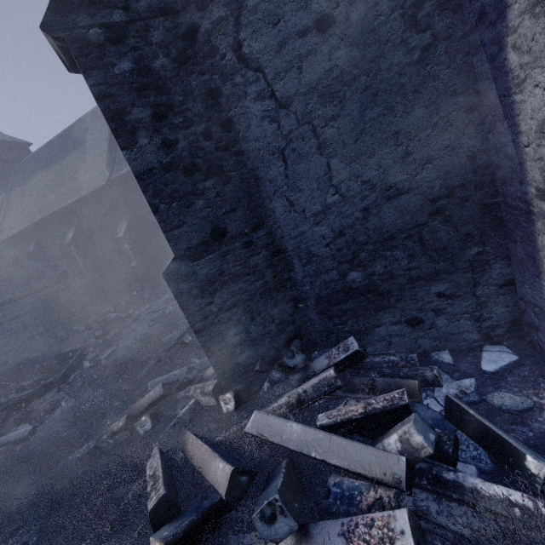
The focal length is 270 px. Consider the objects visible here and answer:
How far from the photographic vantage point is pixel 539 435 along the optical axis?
89.4 inches

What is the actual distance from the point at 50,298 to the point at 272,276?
50.6 ft

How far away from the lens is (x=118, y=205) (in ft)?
56.3

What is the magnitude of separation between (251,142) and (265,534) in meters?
3.49

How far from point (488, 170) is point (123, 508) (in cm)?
504

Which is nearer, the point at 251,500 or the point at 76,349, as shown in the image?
the point at 251,500

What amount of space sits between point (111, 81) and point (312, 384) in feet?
12.5

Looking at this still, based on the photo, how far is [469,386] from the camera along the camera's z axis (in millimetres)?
2846

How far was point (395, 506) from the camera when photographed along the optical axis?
72.9 inches

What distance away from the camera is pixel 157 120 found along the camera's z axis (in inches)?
116

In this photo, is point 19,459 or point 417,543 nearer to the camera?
point 417,543

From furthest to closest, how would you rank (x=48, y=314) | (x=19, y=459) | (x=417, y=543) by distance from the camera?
(x=48, y=314) > (x=19, y=459) > (x=417, y=543)

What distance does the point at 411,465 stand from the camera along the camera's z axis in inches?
84.0

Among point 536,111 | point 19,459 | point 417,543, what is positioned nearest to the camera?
point 417,543

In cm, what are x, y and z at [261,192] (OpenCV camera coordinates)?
(-13, -99, 336)

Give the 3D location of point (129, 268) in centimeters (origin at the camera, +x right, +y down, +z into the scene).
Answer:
(-982, -26, 1864)

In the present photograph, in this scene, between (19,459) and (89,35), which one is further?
(19,459)

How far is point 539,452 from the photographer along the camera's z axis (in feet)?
7.09

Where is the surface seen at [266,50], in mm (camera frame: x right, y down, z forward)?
(-67, -2318, 2848)

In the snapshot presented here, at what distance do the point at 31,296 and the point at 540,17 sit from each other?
18042 mm

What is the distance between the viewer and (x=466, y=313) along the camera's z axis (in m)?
3.21

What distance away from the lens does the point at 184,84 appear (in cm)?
300

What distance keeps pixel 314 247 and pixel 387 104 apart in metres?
1.66
